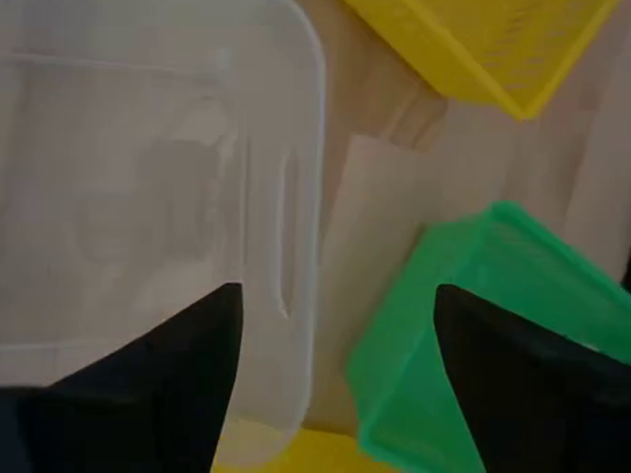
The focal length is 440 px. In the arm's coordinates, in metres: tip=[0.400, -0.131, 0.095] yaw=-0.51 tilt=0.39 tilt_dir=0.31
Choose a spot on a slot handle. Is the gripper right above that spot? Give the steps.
Slot handle: pixel (286, 241)
Going straight down, the gripper lands at: (270, 258)
Gap right in the image ≈ 0.008 m
Gap up in the image ≈ 0.008 m
Image right, in the arm's axes = (cos(yaw), sin(yaw)) = (cos(-0.51), sin(-0.51)) = (0.873, -0.488)
Image up, in the arm's axes = (-sin(yaw), cos(yaw)) = (0.488, 0.873)
Move = gap right × image right + gap up × image up = 0.008 × (0.873, -0.488) + 0.008 × (0.488, 0.873) = (0.011, 0.003) m
Target = tip + move = (0.400, -0.131) + (0.011, 0.003) = (0.411, -0.128) m
Length of the move = √(0.011² + 0.003²) = 0.011 m
Lined up (within 0.02 m)? 0.011 < 0.02, so yes
